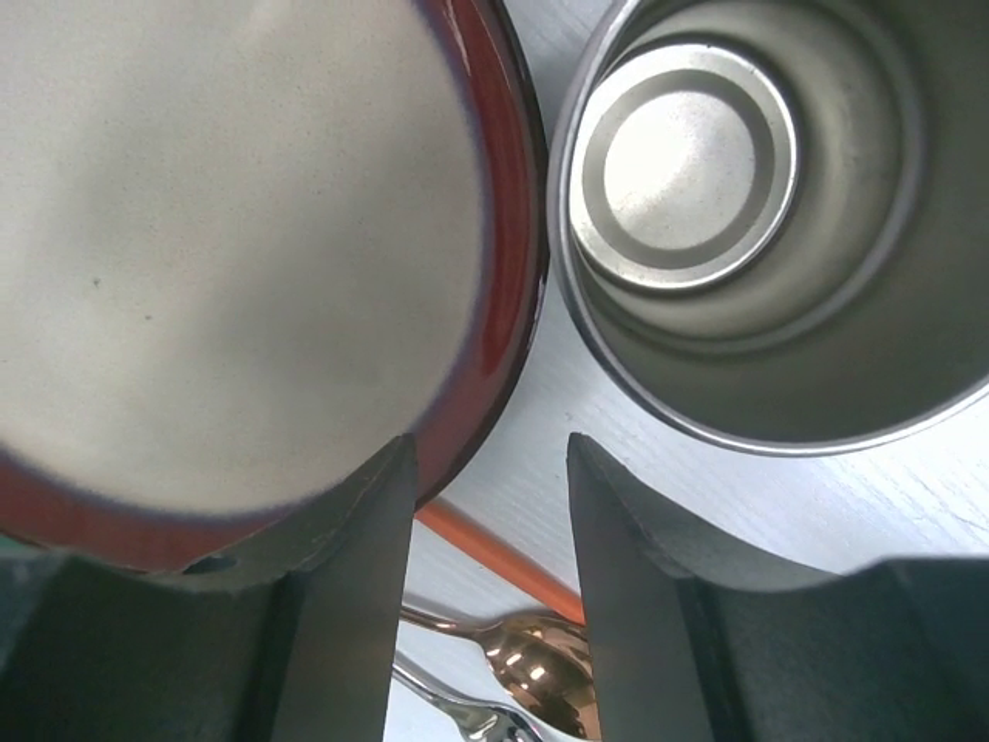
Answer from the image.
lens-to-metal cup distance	160 mm
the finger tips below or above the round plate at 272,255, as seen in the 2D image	below
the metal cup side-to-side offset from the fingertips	right 74 mm
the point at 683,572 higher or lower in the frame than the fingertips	lower
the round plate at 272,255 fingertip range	76 mm
